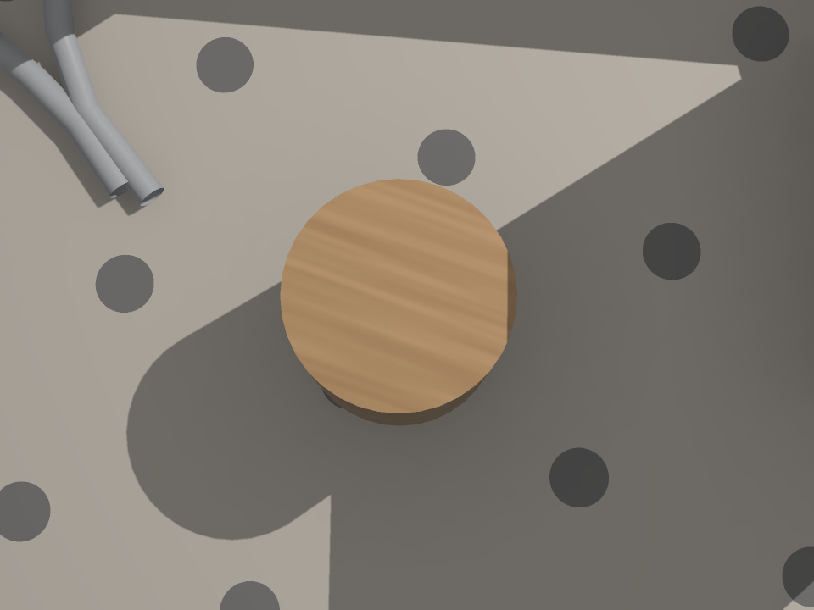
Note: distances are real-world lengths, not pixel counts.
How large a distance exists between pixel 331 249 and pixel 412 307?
19 millimetres

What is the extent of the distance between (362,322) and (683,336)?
9.0 cm

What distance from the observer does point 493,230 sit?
278mm

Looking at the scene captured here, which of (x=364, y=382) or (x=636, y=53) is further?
(x=636, y=53)

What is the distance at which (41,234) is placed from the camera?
1.089ft

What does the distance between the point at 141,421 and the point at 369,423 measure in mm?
52

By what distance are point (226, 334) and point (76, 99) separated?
0.064 m

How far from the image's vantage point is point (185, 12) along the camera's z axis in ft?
1.112

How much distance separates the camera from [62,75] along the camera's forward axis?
33.1cm

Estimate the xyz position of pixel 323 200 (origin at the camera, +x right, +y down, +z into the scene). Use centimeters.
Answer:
(-1.9, -2.4, 33.3)

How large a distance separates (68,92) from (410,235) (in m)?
0.101

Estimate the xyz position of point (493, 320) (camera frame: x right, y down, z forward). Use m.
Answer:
(0.017, 0.003, 0.276)

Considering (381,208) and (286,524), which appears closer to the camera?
(381,208)

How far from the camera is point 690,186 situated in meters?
0.334

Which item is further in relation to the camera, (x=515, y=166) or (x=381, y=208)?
(x=515, y=166)

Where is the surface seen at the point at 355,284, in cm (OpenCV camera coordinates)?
(-1.0, -0.4, 27.7)

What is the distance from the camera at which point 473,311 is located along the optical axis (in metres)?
0.276

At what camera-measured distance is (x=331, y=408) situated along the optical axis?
0.327 m

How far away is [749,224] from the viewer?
333 mm

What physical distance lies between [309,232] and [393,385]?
3.4cm

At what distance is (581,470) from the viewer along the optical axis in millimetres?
325
